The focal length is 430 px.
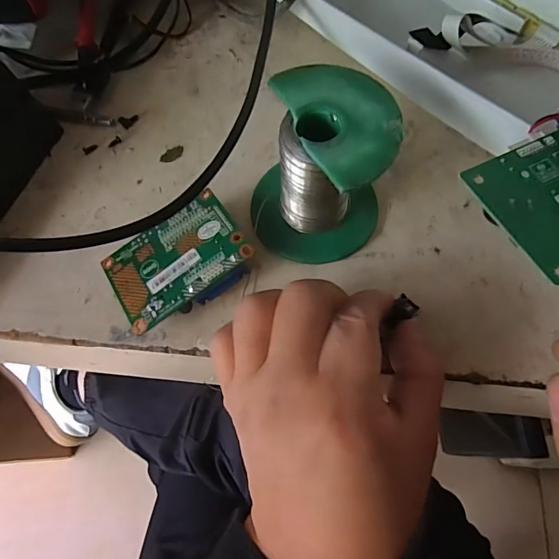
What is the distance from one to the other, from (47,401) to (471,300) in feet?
2.07

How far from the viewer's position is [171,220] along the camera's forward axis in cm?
22.8

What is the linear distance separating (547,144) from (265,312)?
134 mm

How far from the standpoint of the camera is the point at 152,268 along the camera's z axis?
0.22m

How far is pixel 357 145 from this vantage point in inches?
6.96

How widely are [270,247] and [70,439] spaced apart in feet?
1.90

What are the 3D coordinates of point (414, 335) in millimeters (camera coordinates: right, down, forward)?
(62, 26, 195)

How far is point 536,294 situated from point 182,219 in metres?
0.19

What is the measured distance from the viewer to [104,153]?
0.26m

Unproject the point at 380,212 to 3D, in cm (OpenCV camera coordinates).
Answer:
(5.6, -3.8, 23.8)

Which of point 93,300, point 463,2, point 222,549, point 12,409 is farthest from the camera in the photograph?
point 12,409

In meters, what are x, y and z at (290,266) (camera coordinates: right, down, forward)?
(0.006, -0.007, 0.229)

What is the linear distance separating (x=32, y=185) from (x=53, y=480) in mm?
849

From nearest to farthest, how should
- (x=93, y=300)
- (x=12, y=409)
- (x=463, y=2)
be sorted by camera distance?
1. (x=93, y=300)
2. (x=463, y=2)
3. (x=12, y=409)

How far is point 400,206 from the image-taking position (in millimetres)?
240

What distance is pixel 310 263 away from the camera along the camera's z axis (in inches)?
9.00

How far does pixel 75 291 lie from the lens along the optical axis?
22.5 centimetres

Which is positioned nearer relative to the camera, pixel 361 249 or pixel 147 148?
pixel 361 249

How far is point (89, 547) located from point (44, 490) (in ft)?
0.49

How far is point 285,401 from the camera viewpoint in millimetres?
158

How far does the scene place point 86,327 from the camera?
21.9cm

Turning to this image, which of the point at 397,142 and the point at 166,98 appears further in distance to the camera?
the point at 166,98

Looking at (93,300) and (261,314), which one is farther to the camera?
(93,300)
